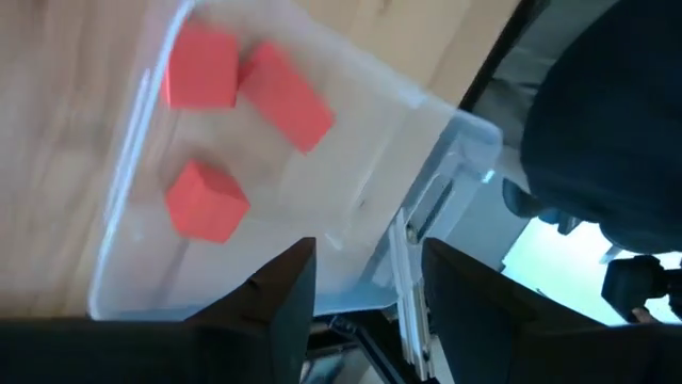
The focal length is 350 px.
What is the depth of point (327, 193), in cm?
27.2
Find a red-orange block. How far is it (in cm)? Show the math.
Location: (214, 53)
Edges: (167, 64), (237, 70)
Apparent span = sqrt((237 - 167)^2 + (70 - 64)^2) = 70 px
Real span ≈ 3.0 cm
Distance from the camera = focal length * real span / apparent span = 350 * 3.0 / 70 = 15.0 cm
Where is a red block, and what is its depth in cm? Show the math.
Location: (207, 202)
Edges: (175, 183), (236, 227)
Apparent span = sqrt((236 - 175)^2 + (227 - 183)^2) = 75 px
Real span ≈ 4.1 cm
Distance from the camera = focal length * real span / apparent span = 350 * 4.1 / 75 = 19.1 cm
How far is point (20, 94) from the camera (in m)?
0.142
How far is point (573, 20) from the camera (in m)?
0.278
